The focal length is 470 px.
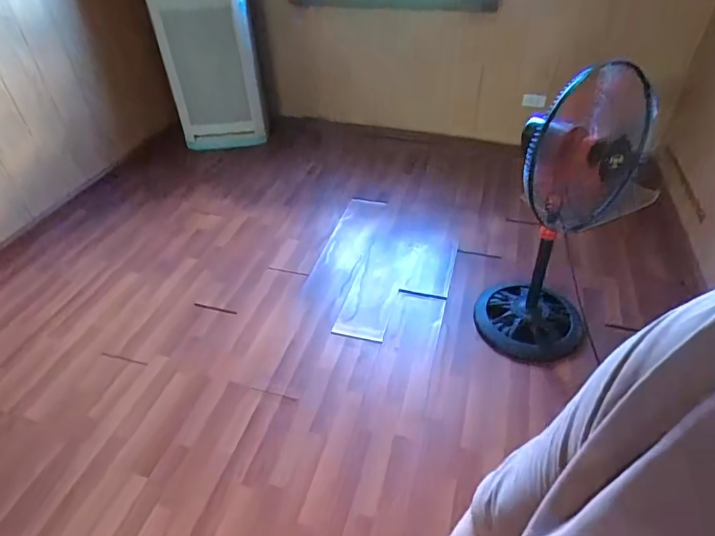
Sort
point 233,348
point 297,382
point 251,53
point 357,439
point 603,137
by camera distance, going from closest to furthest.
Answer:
point 603,137 < point 357,439 < point 297,382 < point 233,348 < point 251,53

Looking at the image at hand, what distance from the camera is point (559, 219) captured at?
1.40 m

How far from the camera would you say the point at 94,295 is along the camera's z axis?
217.0 centimetres

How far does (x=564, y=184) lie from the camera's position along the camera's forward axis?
128.5 cm

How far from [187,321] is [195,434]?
537 millimetres

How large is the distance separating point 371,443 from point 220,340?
0.80 meters

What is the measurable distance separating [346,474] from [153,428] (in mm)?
573

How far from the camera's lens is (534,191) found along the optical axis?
1.27 metres

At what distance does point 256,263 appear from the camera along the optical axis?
6.400 ft

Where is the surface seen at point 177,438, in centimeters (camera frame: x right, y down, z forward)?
(-53.1, 50.1, 139.1)

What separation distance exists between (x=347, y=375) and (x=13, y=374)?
1.51m

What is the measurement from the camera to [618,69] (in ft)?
3.58

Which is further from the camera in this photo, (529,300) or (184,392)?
(529,300)

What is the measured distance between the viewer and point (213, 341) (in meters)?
1.89

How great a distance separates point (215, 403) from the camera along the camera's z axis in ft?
4.84

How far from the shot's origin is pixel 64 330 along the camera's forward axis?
215.3 cm

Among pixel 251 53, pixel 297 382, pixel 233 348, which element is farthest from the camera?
pixel 251 53

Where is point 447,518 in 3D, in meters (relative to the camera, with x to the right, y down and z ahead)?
(0.246, 0.684, 1.289)

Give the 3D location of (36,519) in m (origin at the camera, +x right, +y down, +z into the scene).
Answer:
(-0.814, 0.639, 1.199)

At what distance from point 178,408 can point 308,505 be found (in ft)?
1.58

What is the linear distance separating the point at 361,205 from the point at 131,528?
62.83 inches

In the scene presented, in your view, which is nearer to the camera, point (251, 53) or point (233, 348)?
point (233, 348)

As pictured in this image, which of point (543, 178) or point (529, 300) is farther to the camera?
point (529, 300)
